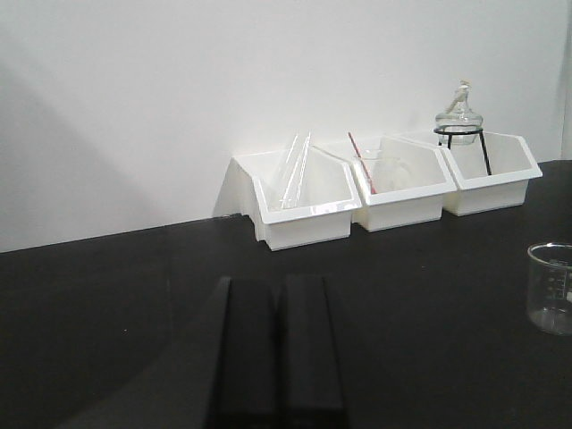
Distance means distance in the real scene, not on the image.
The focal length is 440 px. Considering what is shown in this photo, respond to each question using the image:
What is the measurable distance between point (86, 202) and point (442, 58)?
735 millimetres

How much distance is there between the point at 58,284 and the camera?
2.017ft

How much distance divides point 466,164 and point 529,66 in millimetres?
297

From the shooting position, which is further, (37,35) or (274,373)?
(37,35)

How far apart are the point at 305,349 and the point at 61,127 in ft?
2.489

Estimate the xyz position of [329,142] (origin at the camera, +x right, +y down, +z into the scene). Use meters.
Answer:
(0.106, -0.104, 0.873)

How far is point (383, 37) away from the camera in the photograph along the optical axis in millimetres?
849

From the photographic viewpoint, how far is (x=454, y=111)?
0.774 m

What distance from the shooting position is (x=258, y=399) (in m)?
0.076

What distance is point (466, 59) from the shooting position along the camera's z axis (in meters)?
0.907

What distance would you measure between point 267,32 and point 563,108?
27.67 inches

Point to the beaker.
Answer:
(551, 288)

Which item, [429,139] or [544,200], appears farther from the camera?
[429,139]

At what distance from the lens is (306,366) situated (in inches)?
3.16

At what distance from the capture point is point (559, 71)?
97.4 cm

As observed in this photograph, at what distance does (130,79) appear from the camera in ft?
2.449

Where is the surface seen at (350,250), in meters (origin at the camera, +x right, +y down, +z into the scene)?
(0.108, 0.081, 0.639)

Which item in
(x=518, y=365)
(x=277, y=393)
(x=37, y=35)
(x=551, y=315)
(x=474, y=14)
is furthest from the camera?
(x=474, y=14)
